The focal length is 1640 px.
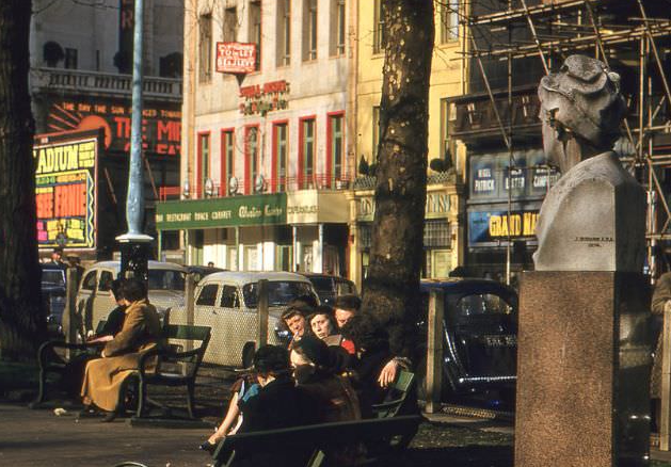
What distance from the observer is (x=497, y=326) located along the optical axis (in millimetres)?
19773

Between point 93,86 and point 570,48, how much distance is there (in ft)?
141

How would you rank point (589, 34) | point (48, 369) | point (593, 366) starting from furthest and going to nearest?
point (589, 34) > point (48, 369) > point (593, 366)

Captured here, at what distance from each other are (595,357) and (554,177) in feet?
94.2

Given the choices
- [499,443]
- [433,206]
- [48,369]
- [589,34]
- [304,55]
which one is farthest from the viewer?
[304,55]

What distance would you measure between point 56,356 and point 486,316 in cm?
520

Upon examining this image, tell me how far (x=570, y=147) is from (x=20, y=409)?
10405 mm

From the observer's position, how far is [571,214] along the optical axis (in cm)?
808

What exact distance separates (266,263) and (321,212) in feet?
18.1

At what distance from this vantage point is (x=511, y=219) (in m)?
39.3

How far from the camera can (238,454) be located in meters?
7.90

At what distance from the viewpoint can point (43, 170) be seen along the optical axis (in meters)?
51.4

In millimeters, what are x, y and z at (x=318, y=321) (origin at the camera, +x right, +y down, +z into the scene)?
(-118, 611, 11337)

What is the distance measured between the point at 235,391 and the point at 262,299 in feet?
33.0

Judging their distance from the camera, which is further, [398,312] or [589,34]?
[589,34]

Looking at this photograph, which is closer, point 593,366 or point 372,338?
point 593,366

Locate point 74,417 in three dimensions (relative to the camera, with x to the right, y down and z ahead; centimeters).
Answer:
(-265, 186, 1652)

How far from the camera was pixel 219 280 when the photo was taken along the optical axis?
85.3 ft

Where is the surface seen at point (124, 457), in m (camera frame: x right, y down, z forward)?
(-1.71, 1.82, 13.20)

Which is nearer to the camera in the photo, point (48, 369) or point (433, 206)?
point (48, 369)

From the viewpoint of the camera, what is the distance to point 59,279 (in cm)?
3450

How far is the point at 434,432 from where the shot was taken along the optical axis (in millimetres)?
15012

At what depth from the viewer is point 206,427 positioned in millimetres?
15757
